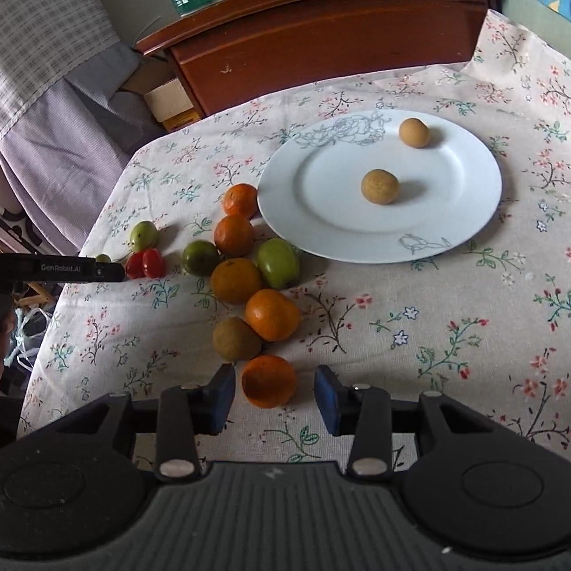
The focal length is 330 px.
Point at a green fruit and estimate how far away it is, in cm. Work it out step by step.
Location: (278, 262)
Endpoints: (268, 240), (289, 286)
Size in pixels = sqrt((289 - 268)**2 + (286 - 240)**2) = 51 px
Real size ~ 3.5 cm
Depth = focal length * real size / size in pixels = 330 * 3.5 / 51 = 22.6 cm
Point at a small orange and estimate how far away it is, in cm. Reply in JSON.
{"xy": [268, 379], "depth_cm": 14.3}
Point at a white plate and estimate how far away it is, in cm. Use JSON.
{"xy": [312, 201], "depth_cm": 25.6}
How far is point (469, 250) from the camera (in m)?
0.189
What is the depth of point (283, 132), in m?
0.344
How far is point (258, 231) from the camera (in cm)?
26.3
